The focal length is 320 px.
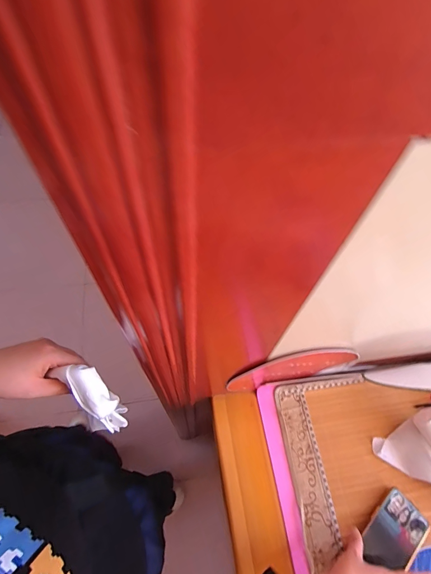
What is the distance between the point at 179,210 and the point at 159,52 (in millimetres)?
65

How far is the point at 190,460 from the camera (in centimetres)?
126.2

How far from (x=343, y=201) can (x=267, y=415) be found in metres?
0.520

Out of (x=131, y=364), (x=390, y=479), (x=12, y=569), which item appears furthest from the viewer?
(x=131, y=364)

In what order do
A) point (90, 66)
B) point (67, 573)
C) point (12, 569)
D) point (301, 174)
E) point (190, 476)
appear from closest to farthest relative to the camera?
point (90, 66) < point (301, 174) < point (12, 569) < point (67, 573) < point (190, 476)

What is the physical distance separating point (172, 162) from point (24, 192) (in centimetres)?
210.7

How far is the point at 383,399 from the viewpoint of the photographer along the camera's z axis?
0.634 meters

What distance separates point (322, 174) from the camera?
0.152 metres

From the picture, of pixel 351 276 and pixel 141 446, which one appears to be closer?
pixel 351 276

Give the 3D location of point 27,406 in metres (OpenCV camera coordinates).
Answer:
(-0.740, 0.471, 1.266)

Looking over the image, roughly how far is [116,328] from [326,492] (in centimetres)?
124.1

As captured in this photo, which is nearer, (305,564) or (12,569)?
(12,569)

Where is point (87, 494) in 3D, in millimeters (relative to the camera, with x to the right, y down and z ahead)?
(-158, 256, 396)

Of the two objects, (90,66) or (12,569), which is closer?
(90,66)

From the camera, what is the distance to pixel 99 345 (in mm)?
1594

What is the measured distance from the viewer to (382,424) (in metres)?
0.614

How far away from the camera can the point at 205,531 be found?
1.098 metres

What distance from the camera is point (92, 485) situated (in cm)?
41.6

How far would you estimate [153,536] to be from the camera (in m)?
0.524

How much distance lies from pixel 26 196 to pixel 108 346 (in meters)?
1.034

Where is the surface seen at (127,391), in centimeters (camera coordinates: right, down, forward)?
(-38.6, 45.9, 140.7)

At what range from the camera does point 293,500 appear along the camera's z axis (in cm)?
54.9

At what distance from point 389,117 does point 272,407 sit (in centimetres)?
56.3
